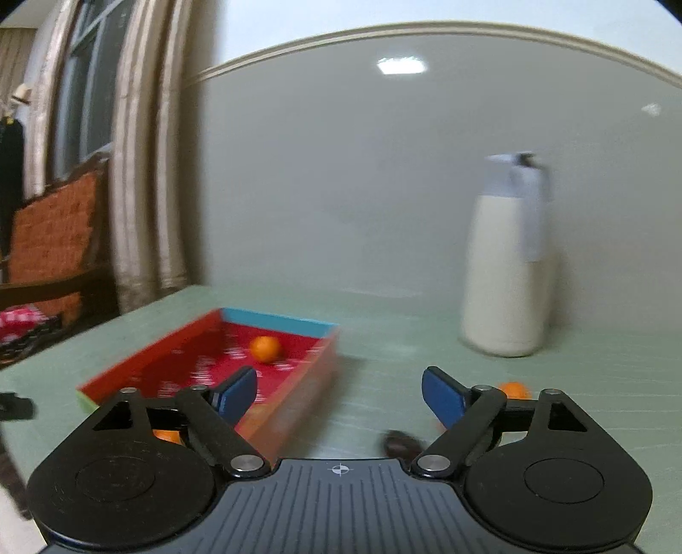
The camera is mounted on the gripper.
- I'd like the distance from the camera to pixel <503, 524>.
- It's 36 millimeters away.
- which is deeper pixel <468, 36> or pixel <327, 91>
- I think pixel <327, 91>.
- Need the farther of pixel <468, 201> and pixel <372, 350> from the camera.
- Looks like pixel <468, 201>.
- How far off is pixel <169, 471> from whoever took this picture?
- Somewhere near 49 millimeters.
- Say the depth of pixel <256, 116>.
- 583 millimeters or so.
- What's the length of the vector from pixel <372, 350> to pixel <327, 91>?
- Around 473 millimeters, point to point.
